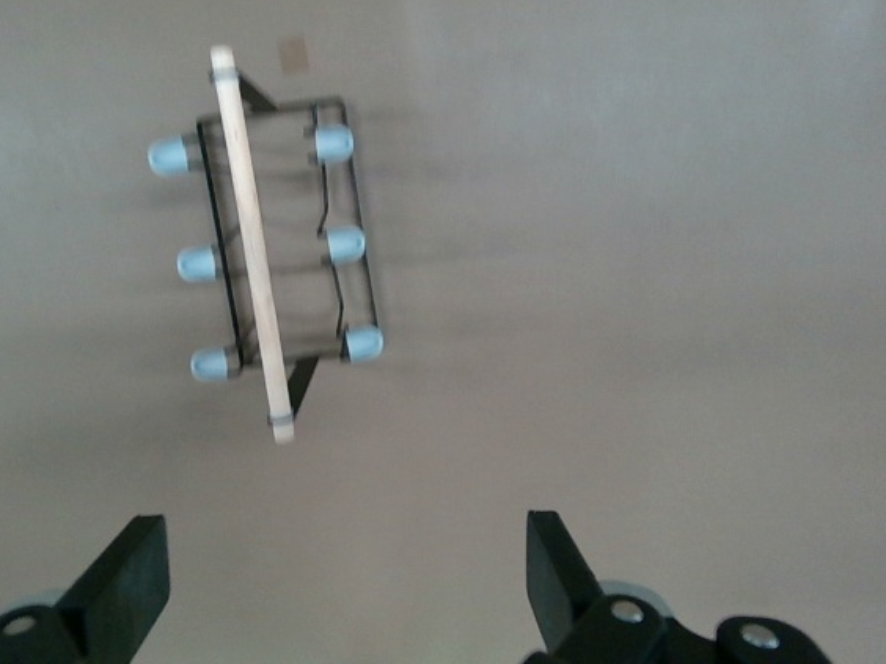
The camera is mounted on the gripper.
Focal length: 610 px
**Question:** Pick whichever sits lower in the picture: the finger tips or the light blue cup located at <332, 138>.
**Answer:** the finger tips

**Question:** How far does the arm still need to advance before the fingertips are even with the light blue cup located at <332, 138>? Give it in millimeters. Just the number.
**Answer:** 247

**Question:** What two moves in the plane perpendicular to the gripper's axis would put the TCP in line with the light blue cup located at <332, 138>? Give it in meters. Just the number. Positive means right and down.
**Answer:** -0.027, -0.143

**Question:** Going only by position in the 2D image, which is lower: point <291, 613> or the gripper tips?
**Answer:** point <291, 613>

